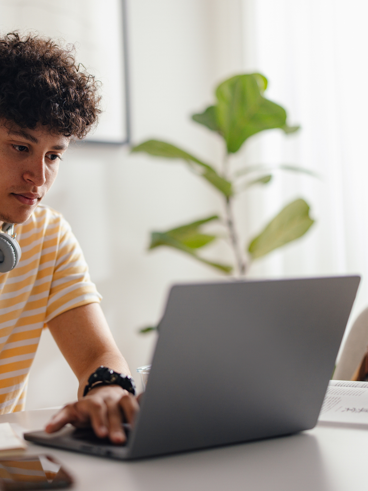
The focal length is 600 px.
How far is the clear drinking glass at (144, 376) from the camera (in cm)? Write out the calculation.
Edges: (149, 364), (142, 391)
Real span ≈ 3.7 cm
Span in pixels = sqrt((149 - 142)^2 + (391 - 364)^2) = 28 px
Distance from the camera = focal length * real span / span in pixels = 600 * 3.7 / 28 = 79.3 cm
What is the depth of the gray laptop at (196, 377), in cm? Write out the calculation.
Edges: (26, 433), (317, 419)
Real span ≈ 34.2 cm
Span in pixels = sqrt((317 - 26)^2 + (433 - 419)^2) = 291 px
Distance from the camera = focal length * real span / span in pixels = 600 * 34.2 / 291 = 70.5 cm
